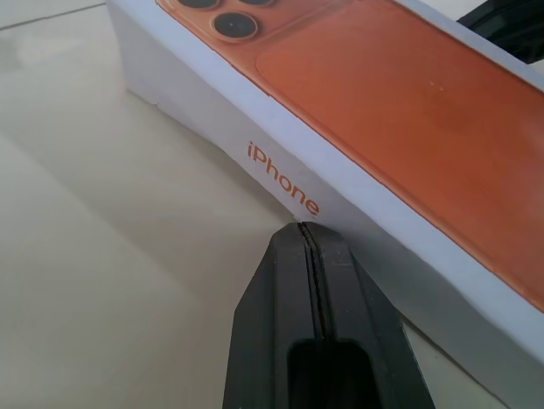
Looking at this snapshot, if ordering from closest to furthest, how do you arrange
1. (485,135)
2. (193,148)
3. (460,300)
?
1. (460,300)
2. (485,135)
3. (193,148)

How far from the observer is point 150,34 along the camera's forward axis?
0.09 metres

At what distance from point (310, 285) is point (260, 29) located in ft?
0.25

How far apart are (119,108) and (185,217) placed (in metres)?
0.05

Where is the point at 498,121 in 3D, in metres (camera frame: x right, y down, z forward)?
(0.066, -0.024, 0.099)

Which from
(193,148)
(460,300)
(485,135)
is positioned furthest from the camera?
(193,148)

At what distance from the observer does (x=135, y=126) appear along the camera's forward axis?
12.1cm

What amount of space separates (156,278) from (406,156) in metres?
0.07

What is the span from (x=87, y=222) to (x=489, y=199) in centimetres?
10.8

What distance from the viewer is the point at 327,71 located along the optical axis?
97 mm

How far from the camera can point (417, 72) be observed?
10.5 cm

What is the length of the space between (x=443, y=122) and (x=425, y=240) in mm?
41

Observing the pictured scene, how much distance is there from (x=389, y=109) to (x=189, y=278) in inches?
2.82

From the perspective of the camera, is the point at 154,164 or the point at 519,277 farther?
the point at 154,164

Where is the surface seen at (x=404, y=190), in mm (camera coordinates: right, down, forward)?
(31, -3, 80)

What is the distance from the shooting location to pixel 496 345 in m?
0.07

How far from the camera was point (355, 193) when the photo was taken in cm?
7.7

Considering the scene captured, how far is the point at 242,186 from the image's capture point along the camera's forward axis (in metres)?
0.12

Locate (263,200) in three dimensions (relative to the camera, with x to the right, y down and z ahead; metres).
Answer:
(-0.003, -0.001, 0.113)

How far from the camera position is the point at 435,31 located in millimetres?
116

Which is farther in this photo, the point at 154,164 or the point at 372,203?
the point at 154,164

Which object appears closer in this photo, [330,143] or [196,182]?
[330,143]

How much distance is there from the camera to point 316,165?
0.261ft
